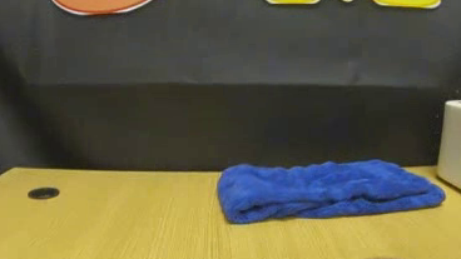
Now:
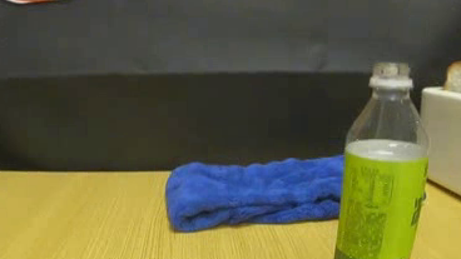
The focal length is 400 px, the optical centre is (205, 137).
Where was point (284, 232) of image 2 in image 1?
[325, 225]
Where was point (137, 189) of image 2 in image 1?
[193, 186]
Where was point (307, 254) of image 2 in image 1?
[345, 246]
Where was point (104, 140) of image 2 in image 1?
[159, 143]
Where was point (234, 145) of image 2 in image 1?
[277, 150]
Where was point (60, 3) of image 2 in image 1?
[119, 16]
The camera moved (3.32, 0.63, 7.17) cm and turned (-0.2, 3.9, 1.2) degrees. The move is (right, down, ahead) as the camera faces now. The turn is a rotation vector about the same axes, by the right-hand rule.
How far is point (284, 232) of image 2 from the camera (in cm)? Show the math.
In image 1: (325, 225)
Lens distortion: too large to triangulate
Depth ≈ 41.7 cm
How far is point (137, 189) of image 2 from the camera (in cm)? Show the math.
In image 1: (193, 186)
Lens distortion: too large to triangulate
Depth ≈ 56.4 cm
